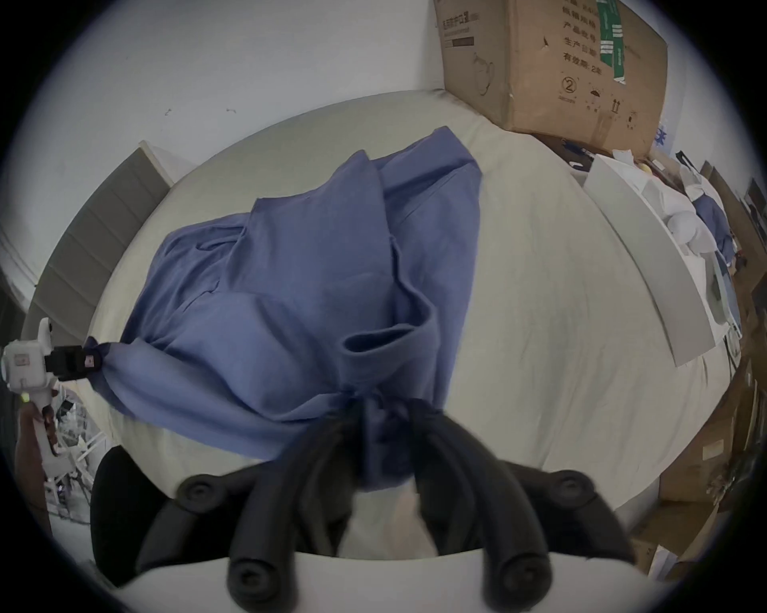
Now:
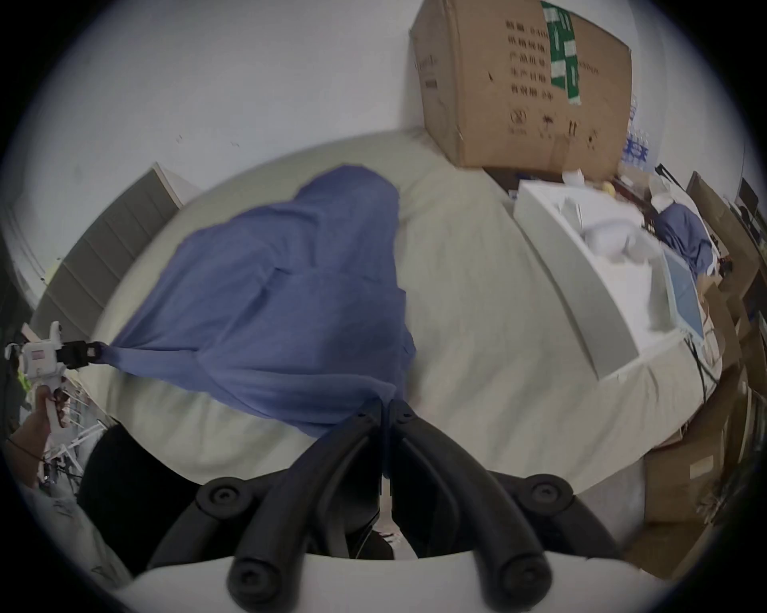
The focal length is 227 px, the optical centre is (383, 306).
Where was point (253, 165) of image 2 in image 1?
[252, 132]
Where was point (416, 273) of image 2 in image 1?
[520, 244]
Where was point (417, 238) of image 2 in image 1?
[503, 202]
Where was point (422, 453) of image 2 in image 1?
on the gripper
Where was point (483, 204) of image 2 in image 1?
[552, 171]
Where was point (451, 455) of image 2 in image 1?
on the gripper
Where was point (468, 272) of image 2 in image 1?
[570, 247]
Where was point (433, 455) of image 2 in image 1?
on the gripper
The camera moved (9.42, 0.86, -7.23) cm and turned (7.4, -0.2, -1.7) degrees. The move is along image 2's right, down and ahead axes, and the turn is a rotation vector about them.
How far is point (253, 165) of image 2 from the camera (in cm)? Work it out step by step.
Same point in image 1: (252, 132)
Lens distortion: too large to triangulate
Estimated depth ≈ 90.6 cm
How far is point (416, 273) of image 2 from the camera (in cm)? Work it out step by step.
Same point in image 1: (520, 244)
Lens distortion: too large to triangulate
Estimated depth ≈ 26.5 cm
